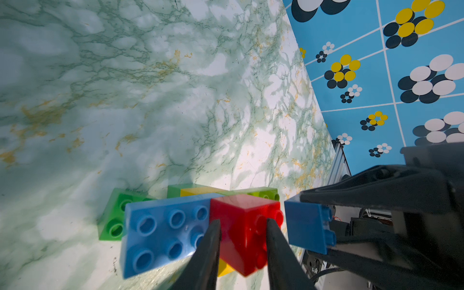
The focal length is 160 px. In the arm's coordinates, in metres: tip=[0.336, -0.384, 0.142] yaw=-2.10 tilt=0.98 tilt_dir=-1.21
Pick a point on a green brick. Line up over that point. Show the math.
Green brick: at (112, 220)
Where the gripper would land: (239, 228)
Error right in the image ≈ -0.050 m
Error up in the image ≈ -0.001 m
Image right, in the arm's axes = (cos(yaw), sin(yaw)) = (cos(-2.10), sin(-2.10)) = (-0.505, -0.863)
Image up, in the arm's axes = (-sin(yaw), cos(yaw)) = (0.863, -0.505)
Move = error right · image right + error up · image up = -0.050 · (-0.505, -0.863) + (-0.001) · (0.863, -0.505) = (0.024, 0.044) m
Goal = tip + move = (0.336, -0.384) + (0.024, 0.044) = (0.360, -0.340) m
Length of the move = √(0.024² + 0.044²) = 0.050 m
Lined up before the move (within 0.02 m)? 0.050 ≥ 0.02, so no
